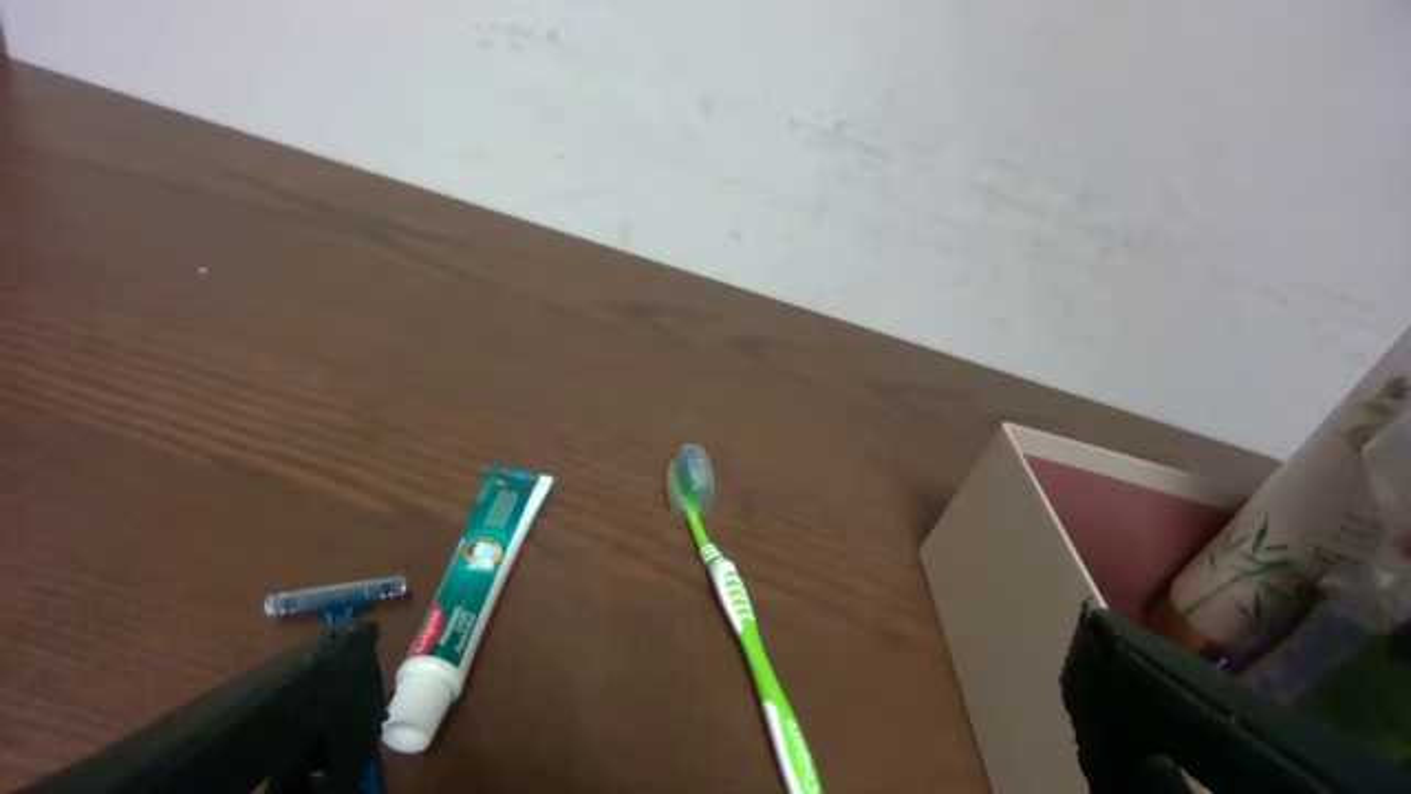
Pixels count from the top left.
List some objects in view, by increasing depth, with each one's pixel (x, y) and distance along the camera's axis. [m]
1. white box: [1043, 526]; 0.292 m
2. white cylindrical bottle: [1317, 512]; 0.322 m
3. green toothbrush: [688, 477]; 0.361 m

